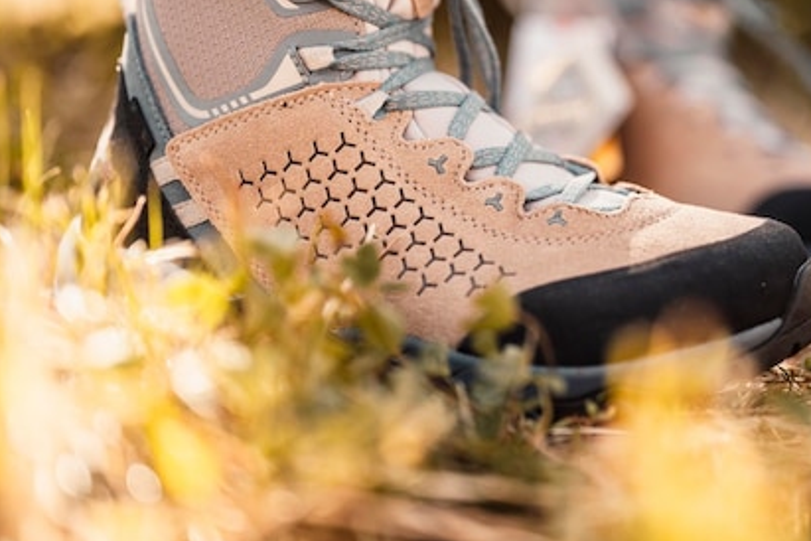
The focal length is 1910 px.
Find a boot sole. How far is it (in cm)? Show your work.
Position in the image: (460, 364)
Opposite edges: (93, 174), (798, 352)
Size in pixels = √((798 - 93)² + (352 - 174)²) = 727 px
Real size ≈ 26.1 cm
Distance = focal length × real size / size in pixels = 1910 × 26.1 / 727 = 68.6 cm
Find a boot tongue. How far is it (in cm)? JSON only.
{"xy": [423, 6], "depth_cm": 74.8}
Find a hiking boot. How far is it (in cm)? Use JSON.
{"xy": [397, 131], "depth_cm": 71.0}
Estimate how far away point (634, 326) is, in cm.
66.7
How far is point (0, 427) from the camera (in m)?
0.567
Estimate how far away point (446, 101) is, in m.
0.730
